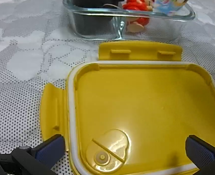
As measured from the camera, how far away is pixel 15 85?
196 millimetres

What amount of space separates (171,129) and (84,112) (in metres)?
0.089

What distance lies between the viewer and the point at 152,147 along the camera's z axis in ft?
0.548

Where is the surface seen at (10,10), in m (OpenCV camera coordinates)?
(-0.177, -0.137, 0.292)

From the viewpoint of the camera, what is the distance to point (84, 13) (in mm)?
221

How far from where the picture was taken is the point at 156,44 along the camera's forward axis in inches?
9.28

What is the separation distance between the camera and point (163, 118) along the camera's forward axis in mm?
189

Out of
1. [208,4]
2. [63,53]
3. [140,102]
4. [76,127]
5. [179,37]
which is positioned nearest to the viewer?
[76,127]

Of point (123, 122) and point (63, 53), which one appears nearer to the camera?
point (123, 122)

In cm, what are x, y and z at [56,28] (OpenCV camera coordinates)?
(-7.6, -8.8, 26.6)

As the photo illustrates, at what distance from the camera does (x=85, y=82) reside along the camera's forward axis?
20.6cm

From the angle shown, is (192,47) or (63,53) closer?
(63,53)

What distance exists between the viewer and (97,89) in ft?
0.666

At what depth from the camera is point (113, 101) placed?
0.640 ft

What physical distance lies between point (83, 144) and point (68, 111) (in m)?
0.034

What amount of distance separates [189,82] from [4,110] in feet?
0.723

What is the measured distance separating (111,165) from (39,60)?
151mm
